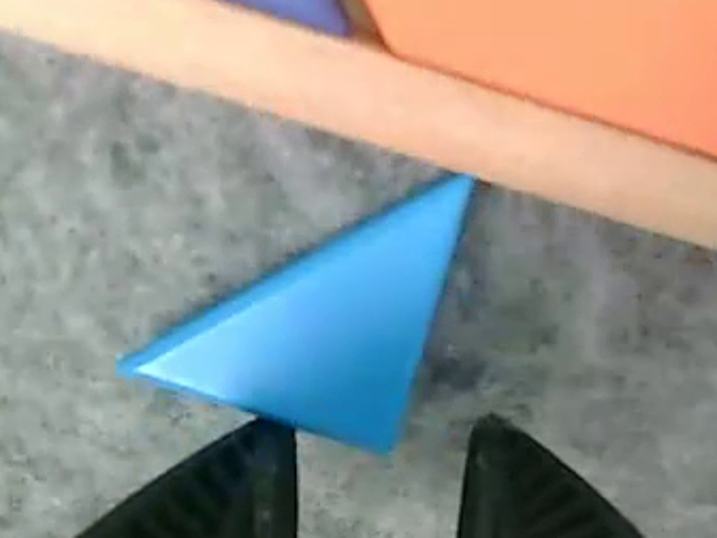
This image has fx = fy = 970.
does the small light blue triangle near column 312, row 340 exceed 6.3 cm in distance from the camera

Yes

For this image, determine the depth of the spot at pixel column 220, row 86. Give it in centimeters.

9.8 cm

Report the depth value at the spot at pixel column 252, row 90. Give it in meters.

0.098 m

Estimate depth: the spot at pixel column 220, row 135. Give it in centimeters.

10.6 cm

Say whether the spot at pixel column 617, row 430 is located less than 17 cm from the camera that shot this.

Yes

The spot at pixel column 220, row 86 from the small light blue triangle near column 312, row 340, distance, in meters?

0.031 m

